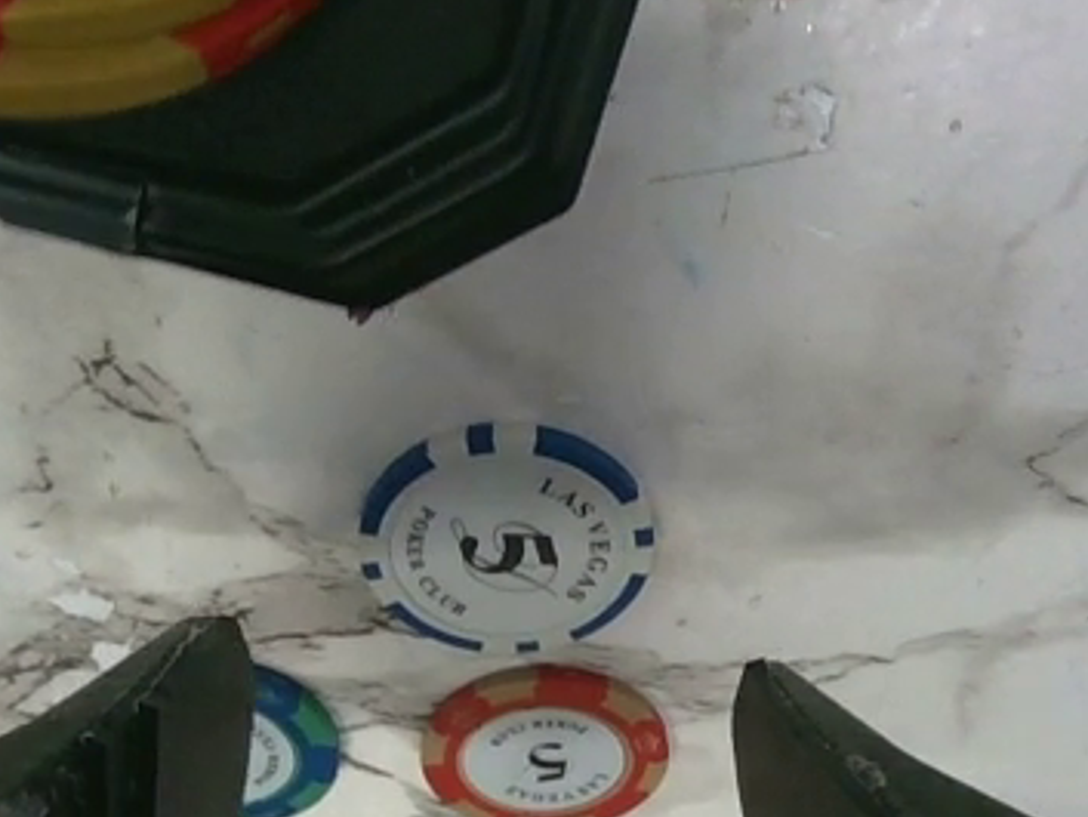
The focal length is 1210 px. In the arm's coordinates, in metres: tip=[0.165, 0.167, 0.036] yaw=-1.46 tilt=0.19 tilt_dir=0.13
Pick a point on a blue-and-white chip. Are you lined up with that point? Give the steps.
Blue-and-white chip: pixel (510, 534)
Spot straight below the gripper: (488, 567)
Error right in the image ~ 0.003 m
Error up in the image ~ 0.006 m
Image right, in the arm's axes = (cos(yaw), sin(yaw)) = (cos(-1.46), sin(-1.46)) = (0.111, -0.994)
Image up, in the arm's axes = (-sin(yaw), cos(yaw)) = (0.994, 0.111)
Move = error right * image right + error up * image up = 0.003 * (0.111, -0.994) + 0.006 * (0.994, 0.111) = (0.006, -0.002) m
Goal = tip + move = (0.165, 0.167) + (0.006, -0.002) = (0.171, 0.165) m
Length of the move = sqrt(0.006**2 + (-0.002)**2) = 0.006 m
Lined up (within 0.02 m)? 0.006 < 0.02, so yes
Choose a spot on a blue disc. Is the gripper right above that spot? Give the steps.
Blue disc: pixel (297, 744)
Spot straight below the gripper: (488, 567)
Error right in the image ~ -0.032 m
Error up in the image ~ -0.037 m
Image right, in the arm's axes = (cos(yaw), sin(yaw)) = (cos(-1.46), sin(-1.46)) = (0.111, -0.994)
Image up, in the arm's axes = (-sin(yaw), cos(yaw)) = (0.994, 0.111)
Move = error right * image right + error up * image up = -0.032 * (0.111, -0.994) + (-0.037) * (0.994, 0.111) = (-0.040, 0.028) m
Goal = tip + move = (0.165, 0.167) + (-0.040, 0.028) = (0.125, 0.195) m
Length of the move = sqrt((-0.040)**2 + 0.028**2) = 0.049 m
Lined up (within 0.02 m)? 0.049 >= 0.02, so no
